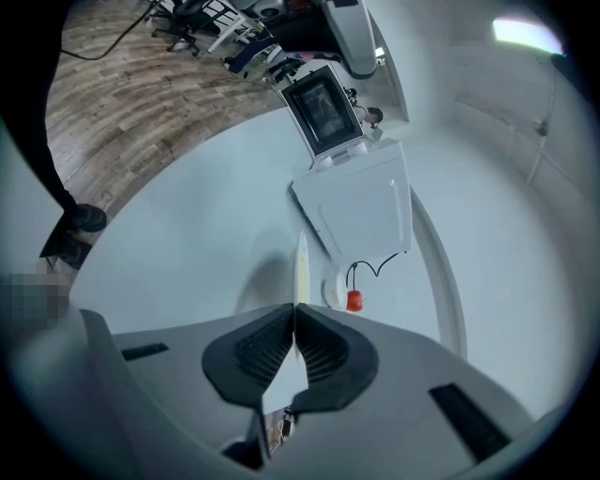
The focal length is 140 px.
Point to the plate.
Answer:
(302, 268)

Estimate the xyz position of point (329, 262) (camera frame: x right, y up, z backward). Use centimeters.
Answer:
(10.6, -9.2, -47.0)

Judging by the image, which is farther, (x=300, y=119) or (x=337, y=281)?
(x=300, y=119)

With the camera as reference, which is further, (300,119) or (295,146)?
(300,119)

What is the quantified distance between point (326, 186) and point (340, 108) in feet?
1.664

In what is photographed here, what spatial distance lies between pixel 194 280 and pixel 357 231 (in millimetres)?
350

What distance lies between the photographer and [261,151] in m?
0.279

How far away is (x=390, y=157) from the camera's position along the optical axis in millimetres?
215

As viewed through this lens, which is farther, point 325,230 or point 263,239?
point 325,230

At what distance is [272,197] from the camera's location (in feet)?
0.913

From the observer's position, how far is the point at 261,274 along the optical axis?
20.7 centimetres

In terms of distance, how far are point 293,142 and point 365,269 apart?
1.304 meters

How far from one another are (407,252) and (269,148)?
1474 mm

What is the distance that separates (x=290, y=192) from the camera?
0.351 m

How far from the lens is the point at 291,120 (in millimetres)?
532

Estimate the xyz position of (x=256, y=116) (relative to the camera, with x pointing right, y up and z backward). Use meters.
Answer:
(-0.107, 0.306, -0.291)

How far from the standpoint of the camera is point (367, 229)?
337 mm

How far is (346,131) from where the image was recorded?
53.0cm
